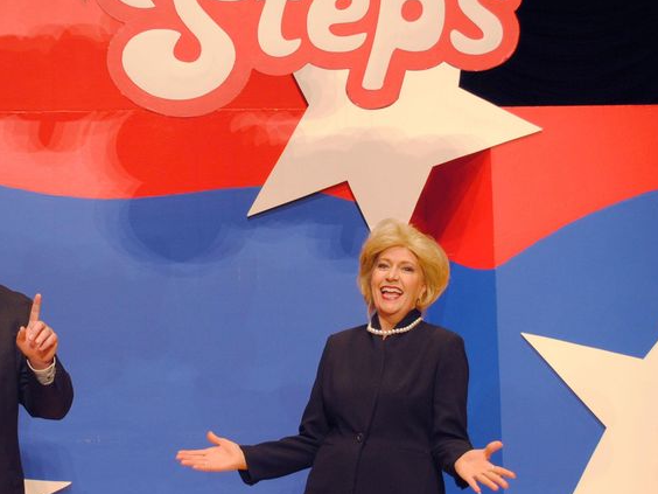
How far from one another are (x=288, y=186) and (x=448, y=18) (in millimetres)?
746

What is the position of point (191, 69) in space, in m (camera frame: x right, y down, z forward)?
(-0.42, -0.55, 3.53)

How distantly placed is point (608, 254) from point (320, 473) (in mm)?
1409

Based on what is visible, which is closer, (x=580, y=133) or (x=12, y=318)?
(x=12, y=318)

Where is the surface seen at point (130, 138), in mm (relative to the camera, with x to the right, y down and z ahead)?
(-661, -361, 3807)

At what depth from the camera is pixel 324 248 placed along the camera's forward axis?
3905mm

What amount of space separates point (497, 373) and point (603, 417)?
0.37m

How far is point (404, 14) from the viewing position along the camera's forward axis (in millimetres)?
3657

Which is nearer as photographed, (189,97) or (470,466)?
(470,466)

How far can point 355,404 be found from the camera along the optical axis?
3.16 metres

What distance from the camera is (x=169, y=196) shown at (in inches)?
150

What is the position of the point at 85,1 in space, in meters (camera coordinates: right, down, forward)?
(-0.83, -0.84, 3.88)

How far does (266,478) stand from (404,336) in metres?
0.55

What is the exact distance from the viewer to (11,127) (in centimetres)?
376

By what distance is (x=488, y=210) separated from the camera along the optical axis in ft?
12.9

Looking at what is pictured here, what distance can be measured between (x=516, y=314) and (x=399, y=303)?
2.69 feet

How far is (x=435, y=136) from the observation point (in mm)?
3921

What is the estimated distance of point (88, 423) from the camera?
3780 millimetres

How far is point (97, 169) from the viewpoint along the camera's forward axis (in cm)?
379

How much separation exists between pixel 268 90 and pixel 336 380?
121 cm

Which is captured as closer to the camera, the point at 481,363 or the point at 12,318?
the point at 12,318
